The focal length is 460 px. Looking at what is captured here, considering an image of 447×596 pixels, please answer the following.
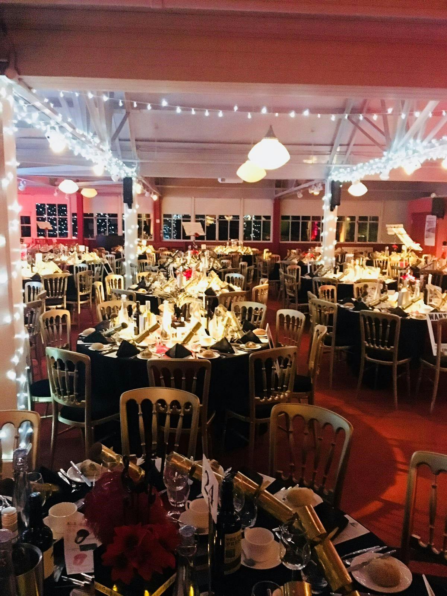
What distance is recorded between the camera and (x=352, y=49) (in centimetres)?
358

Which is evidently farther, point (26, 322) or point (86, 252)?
point (86, 252)

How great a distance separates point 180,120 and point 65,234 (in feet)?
36.8

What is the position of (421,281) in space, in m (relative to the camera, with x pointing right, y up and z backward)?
(3.05, 0.26, -7.07)

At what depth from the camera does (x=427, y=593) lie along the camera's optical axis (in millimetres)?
1313

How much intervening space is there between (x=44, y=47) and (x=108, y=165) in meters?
4.63

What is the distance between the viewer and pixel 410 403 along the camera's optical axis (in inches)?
191

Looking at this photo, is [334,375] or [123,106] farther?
[123,106]

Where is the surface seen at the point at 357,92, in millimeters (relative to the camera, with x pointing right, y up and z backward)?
(1103, 1687, -3771)

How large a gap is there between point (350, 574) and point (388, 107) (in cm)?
787

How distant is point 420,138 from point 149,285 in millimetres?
4543

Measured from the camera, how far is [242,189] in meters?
17.5

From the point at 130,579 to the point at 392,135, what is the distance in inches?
339

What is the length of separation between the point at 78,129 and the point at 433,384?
529 centimetres

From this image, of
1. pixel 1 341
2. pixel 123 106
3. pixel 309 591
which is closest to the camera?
pixel 309 591

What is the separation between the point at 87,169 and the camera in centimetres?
1171

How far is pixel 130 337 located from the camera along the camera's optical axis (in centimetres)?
399

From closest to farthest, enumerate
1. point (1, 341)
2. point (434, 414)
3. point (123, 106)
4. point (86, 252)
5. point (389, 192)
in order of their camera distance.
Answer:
point (1, 341)
point (434, 414)
point (123, 106)
point (86, 252)
point (389, 192)

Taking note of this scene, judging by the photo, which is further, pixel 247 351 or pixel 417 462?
pixel 247 351

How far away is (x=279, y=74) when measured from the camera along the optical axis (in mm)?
3564

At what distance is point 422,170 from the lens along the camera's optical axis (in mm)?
10648

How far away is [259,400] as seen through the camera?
3412mm

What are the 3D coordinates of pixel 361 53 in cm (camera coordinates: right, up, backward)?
(108, 191, -359)
